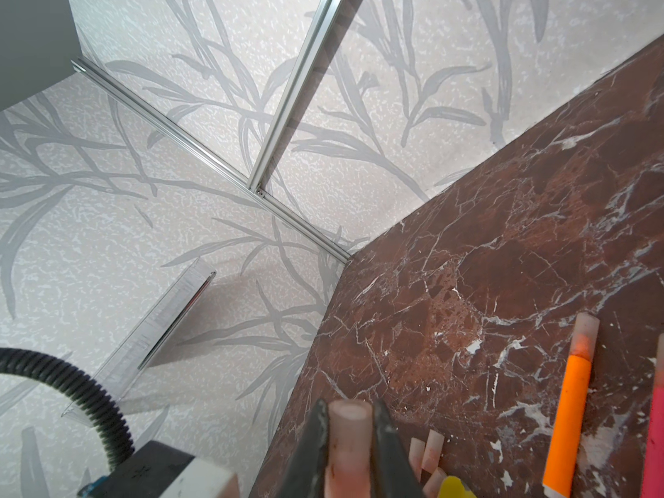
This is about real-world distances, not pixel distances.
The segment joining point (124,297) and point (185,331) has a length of 158 mm.
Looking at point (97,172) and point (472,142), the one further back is point (97,172).
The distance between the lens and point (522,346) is 274 mm.
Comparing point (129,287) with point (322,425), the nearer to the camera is point (322,425).
